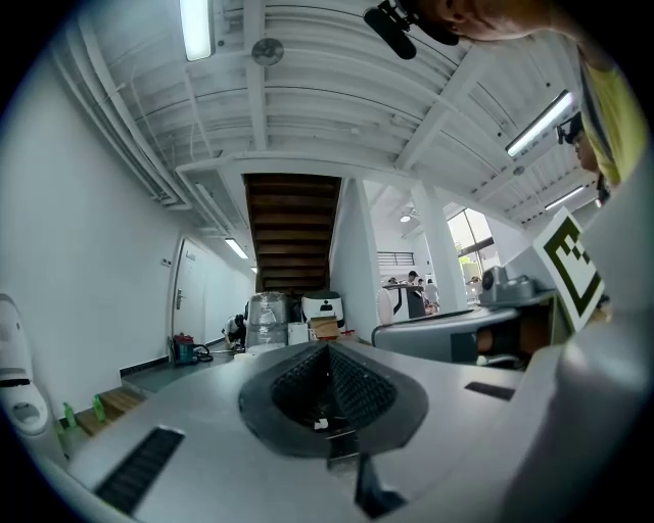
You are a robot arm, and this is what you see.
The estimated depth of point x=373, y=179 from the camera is 1.9 metres.
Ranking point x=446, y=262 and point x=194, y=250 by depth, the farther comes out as point x=194, y=250.
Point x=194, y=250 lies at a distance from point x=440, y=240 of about 4.1 metres.
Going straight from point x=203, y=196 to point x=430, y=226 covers 3.2 metres.
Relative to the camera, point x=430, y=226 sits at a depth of 1.7 metres.
